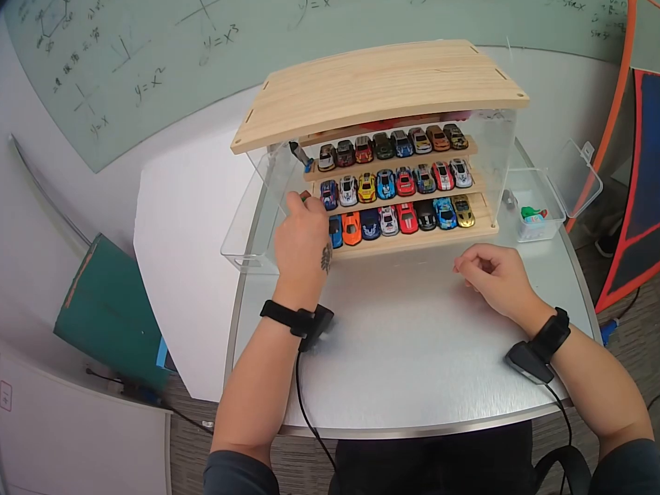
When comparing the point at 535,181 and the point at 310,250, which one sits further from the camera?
the point at 535,181

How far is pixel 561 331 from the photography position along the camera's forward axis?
0.803ft

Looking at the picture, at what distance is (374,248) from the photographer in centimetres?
44.9

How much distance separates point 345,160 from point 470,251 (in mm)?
238

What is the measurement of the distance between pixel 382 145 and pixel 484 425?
444mm

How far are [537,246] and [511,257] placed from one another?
0.139 meters

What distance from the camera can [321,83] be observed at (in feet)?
1.031

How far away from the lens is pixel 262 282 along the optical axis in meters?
0.510

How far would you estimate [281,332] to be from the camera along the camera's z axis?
331 millimetres

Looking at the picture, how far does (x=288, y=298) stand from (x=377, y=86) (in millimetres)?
267

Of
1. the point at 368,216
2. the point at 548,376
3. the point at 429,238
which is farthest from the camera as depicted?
the point at 368,216

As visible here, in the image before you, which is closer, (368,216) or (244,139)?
(244,139)

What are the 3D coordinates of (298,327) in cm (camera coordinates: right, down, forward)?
(-4.0, 9.8, 34.2)

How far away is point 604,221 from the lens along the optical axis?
0.867 metres

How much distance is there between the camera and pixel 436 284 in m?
0.400

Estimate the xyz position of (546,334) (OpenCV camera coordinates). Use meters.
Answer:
(0.260, 0.106, 0.261)

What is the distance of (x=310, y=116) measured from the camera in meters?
0.278

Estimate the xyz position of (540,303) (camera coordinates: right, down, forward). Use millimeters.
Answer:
(260, 70, 281)

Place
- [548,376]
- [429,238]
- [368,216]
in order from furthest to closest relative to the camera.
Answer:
1. [368,216]
2. [429,238]
3. [548,376]

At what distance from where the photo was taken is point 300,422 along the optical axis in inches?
13.85

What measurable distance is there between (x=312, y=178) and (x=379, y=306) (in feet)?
0.774

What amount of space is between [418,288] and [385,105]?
265 millimetres
